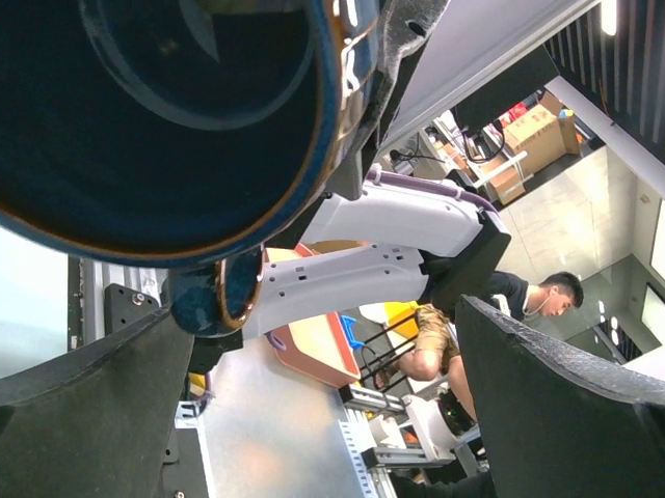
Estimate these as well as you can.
- depth reading for the spot at pixel [607, 248]: 4.24m
- foreground pick, the spot at pixel [592, 397] vs the spot at pixel [573, 103]: the spot at pixel [592, 397]
- viewer distance to the spot at pixel [567, 83]: 4.08m
- closest between the spot at pixel [130, 233] and the spot at pixel [617, 162]: the spot at pixel [130, 233]
- the spot at pixel [112, 426] depth from viewpoint: 0.09m
- Euclidean distance the spot at pixel [567, 83] to the spot at pixel [617, 162]: 0.85m
- dist the spot at pixel [112, 426] to the spot at pixel [130, 233]: 0.04m
